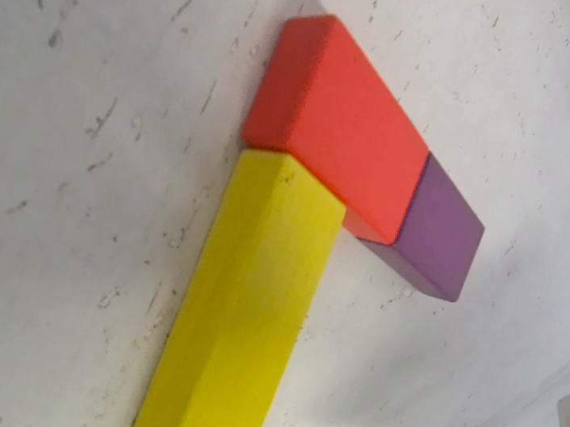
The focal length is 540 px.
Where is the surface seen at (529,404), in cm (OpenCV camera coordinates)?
(16.4, 12.5, 39.0)

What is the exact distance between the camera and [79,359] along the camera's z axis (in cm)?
10.2

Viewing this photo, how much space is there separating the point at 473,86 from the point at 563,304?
0.770 feet

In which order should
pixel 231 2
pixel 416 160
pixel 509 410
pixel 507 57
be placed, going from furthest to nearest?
pixel 509 410, pixel 507 57, pixel 416 160, pixel 231 2

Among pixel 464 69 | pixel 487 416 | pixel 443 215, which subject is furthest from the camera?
pixel 487 416

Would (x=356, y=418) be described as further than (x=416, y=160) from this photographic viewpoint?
Yes

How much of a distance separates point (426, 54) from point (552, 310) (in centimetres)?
25.0

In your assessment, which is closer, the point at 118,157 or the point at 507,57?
the point at 118,157

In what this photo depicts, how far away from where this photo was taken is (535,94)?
0.875 feet

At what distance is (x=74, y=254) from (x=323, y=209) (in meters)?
0.060

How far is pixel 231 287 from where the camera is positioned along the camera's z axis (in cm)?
11.5

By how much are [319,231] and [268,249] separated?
1.8cm

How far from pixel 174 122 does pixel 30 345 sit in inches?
2.00

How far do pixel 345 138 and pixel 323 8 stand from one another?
3.2cm

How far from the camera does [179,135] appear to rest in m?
0.114

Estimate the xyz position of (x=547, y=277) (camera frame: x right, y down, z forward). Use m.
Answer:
(0.152, 0.038, 0.349)

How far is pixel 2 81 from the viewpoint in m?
0.084

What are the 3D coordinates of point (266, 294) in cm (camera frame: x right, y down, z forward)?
(-0.5, 1.7, 12.2)

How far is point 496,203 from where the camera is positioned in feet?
0.849

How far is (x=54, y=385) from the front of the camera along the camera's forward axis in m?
0.099

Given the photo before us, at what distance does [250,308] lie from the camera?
0.391 feet

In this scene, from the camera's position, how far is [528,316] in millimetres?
336
